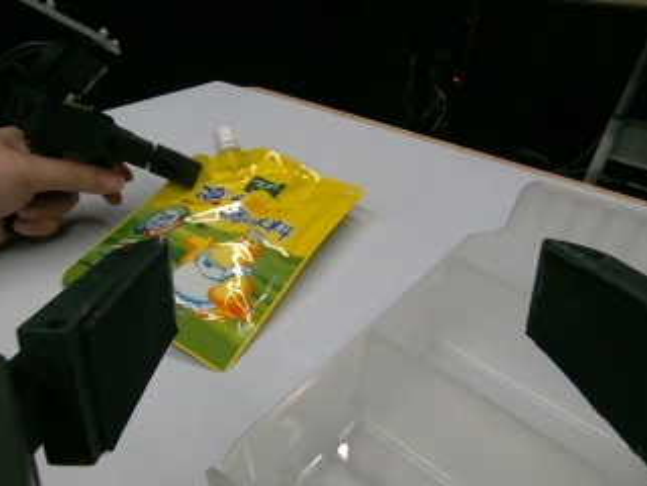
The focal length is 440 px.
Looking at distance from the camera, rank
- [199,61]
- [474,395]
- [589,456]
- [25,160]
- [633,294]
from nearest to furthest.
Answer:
1. [633,294]
2. [474,395]
3. [589,456]
4. [25,160]
5. [199,61]

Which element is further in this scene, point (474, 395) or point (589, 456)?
point (589, 456)

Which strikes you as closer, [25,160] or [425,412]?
[425,412]

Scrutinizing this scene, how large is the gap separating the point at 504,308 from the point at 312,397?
0.116 m

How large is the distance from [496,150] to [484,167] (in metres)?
1.399

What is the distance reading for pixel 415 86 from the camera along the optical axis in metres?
1.817

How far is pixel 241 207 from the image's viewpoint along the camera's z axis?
350 millimetres

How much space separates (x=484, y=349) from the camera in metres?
0.257

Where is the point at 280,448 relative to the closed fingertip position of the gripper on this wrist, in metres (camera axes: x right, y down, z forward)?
(-0.024, 0.076, 0.064)

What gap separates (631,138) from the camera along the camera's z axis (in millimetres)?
1435

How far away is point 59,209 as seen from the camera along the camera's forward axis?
33.2 cm

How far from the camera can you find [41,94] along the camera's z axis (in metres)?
0.295

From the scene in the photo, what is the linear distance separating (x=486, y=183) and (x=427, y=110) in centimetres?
159.0

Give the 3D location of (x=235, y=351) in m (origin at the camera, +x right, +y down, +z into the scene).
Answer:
(-0.052, 0.064, 0.258)

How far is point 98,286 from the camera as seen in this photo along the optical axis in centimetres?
7.2

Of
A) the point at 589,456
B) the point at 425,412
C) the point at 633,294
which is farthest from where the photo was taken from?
the point at 589,456

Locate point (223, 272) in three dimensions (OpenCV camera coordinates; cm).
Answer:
(-6.7, 2.0, 29.3)

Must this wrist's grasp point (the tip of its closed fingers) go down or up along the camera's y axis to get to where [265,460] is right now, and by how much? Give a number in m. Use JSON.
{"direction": "down", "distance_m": 0.079}

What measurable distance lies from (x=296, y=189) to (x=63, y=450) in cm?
31.6

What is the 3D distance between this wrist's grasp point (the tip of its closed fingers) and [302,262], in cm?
20.0

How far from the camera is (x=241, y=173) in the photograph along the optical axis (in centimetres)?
37.8

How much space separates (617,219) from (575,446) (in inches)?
4.60

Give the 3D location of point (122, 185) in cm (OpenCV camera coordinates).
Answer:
(-15.4, -4.4, 33.2)

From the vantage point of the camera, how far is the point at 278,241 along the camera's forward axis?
32.2 centimetres

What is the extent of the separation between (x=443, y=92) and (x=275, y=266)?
183.5 cm

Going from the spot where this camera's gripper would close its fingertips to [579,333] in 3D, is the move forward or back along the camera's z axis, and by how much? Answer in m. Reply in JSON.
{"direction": "back", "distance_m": 0.027}

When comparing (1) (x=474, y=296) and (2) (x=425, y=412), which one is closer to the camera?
(2) (x=425, y=412)
